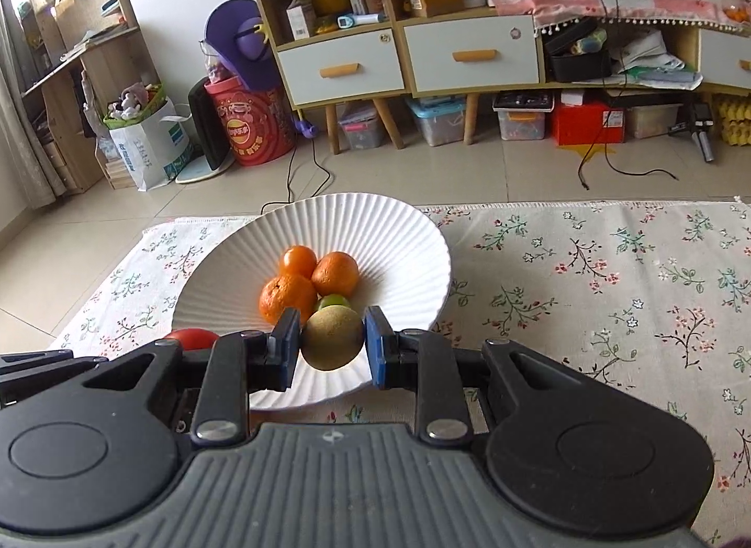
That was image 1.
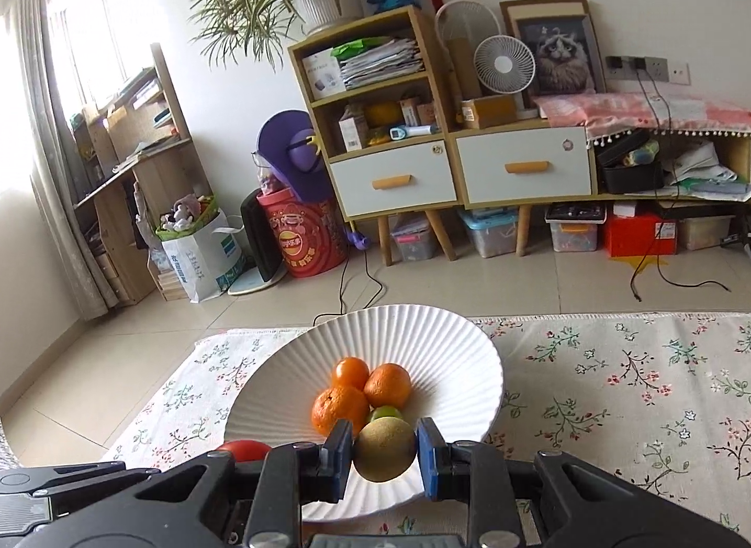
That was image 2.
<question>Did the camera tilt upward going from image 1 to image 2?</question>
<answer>yes</answer>
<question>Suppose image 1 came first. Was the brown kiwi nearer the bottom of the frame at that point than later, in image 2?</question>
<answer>no</answer>
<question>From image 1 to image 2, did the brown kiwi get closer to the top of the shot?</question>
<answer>no</answer>
